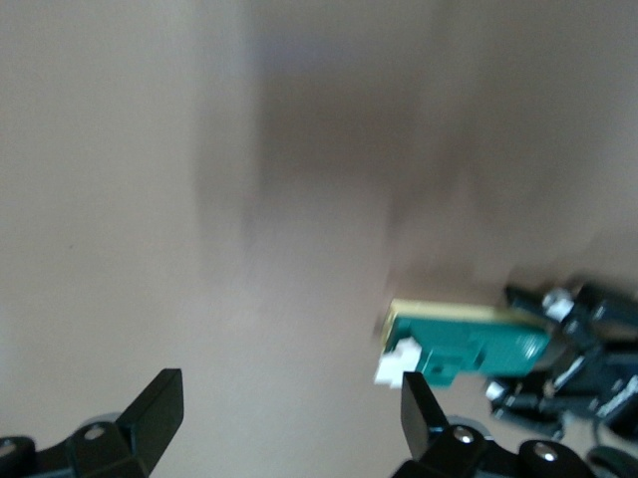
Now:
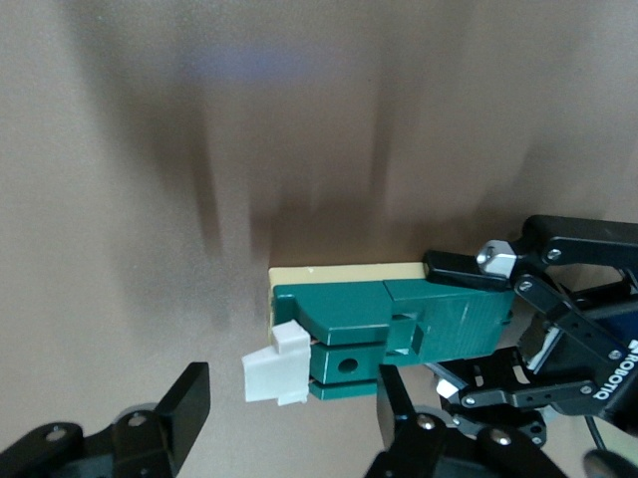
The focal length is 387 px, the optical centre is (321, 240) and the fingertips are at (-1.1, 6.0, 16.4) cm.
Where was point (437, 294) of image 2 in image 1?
[501, 331]
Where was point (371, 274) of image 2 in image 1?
[459, 315]
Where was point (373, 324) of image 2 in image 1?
[456, 346]
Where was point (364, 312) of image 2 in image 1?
[452, 339]
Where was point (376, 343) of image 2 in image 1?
[456, 357]
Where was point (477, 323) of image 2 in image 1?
[524, 350]
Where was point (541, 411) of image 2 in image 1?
[560, 415]
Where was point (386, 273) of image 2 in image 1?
[469, 315]
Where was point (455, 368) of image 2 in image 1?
[502, 378]
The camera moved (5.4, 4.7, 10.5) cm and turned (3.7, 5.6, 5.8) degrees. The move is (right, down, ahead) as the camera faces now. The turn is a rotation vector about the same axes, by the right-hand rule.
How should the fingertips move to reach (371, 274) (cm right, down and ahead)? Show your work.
Same point in image 1: (459, 315)
Lens distortion: small
Corrected for the turn = (459, 315) rotated by (-3.7, -5.6, -5.8) degrees = (427, 326)
Disparity in x = 427 - 371 = 56 px
Pixels from centre = 427 - 321 = 106 px
Depth = (focal length * move right - pixels from centre * move ahead) / disparity = (387 * 5.4 - 106 * 10.5) / 56 = (2089.8 - 1113) / 56 = 976.8 / 56 = 17.4 cm
Right of the camera = (x - centre x) * depth / focal length = (371 - 321) * 17.4 / 387 = 2.2 cm
Down from the camera = (y - centre y) * depth / focal length = (274 - 240) * 17.4 / 387 = 1.5 cm
From the fingertips = (right, down, depth) - fingertips = (2.2, 1.5, 17.4) - (-1.1, 6.0, 16.4) = (3.3, -4.5, 1.0) cm
Would closing now pinch that exact spot? no
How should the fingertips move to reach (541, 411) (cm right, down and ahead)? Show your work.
Same point in image 1: (560, 415)
Lens distortion: small
Corrected for the turn = (560, 415) rotated by (-3.7, -5.6, -5.8) degrees = (533, 412)
Disparity in x = 533 - 541 = -8 px, too small to triangulate
Estimated depth ~ 21.5 cm
Right of the camera ~ 12.4 cm
Down from the camera ~ 9.7 cm
From the fingertips = (right, down, depth) - fingertips = (12.4, 9.7, 21.5) - (-1.1, 6.0, 16.4) = (13.5, 3.7, 5.1) cm
Would closing now pinch that exact spot? no
